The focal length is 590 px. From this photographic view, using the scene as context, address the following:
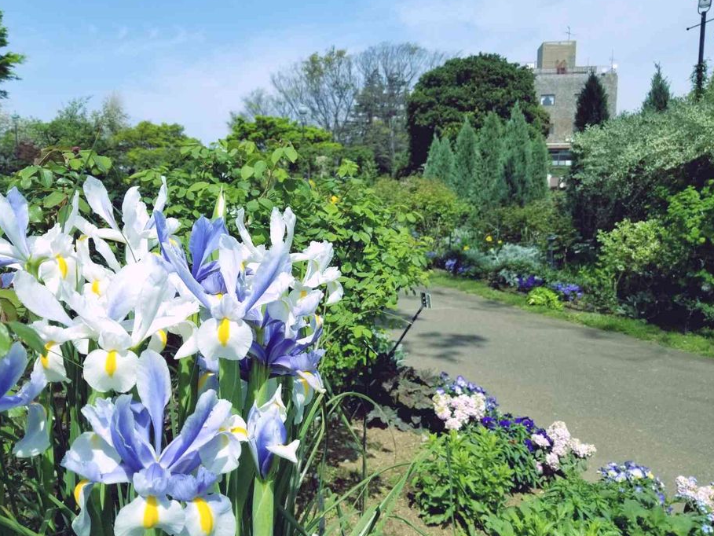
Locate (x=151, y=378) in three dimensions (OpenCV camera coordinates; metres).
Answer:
(-0.28, 0.15, 0.79)

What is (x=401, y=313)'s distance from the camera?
8109mm

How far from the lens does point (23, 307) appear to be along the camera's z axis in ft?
3.74

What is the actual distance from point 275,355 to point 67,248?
0.41 meters

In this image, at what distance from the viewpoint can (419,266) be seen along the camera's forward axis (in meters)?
3.57

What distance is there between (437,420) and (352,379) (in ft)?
2.03

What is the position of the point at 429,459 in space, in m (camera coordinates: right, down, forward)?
(0.38, 1.00, 3.09)

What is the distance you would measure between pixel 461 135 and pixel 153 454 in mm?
21052

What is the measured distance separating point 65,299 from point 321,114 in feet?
135

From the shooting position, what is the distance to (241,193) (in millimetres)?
2789

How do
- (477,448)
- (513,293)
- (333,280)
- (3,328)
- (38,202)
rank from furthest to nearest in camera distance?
(513,293)
(477,448)
(38,202)
(333,280)
(3,328)

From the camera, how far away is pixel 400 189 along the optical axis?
57.3 feet

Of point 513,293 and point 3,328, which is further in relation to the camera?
point 513,293

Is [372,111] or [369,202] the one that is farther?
[372,111]

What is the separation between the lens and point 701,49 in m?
11.2

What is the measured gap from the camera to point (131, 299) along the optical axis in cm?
85

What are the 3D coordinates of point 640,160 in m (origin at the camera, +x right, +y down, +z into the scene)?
(4.75, -1.80, 9.96)

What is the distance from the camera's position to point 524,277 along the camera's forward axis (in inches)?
409

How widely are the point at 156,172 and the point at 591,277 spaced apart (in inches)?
326

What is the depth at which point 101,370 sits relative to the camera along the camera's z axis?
2.65ft

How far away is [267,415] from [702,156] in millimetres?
9239

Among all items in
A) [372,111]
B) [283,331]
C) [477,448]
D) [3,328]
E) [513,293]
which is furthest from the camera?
[372,111]

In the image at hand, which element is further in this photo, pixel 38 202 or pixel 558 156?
pixel 558 156
